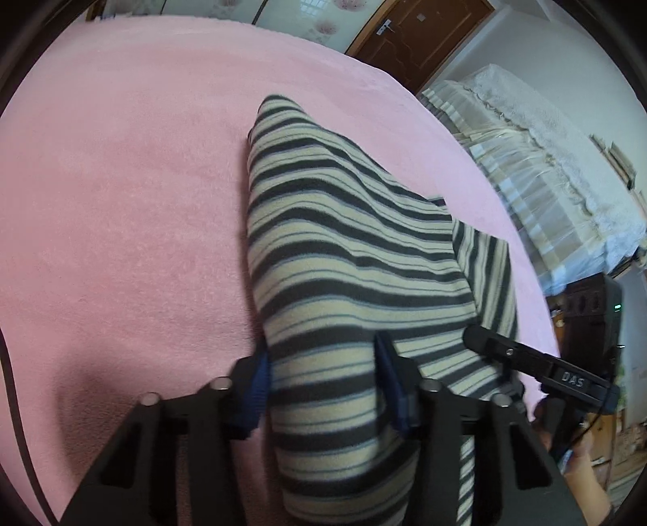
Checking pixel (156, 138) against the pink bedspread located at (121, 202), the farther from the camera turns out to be pixel (156, 138).
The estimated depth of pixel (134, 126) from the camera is 139 millimeters.
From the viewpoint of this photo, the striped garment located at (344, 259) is 113 millimeters away.
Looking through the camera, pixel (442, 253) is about 197 millimeters away.
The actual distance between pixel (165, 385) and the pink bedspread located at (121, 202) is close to 109 millimeters.
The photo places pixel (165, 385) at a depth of 85 millimeters.
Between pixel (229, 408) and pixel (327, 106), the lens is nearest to pixel (229, 408).
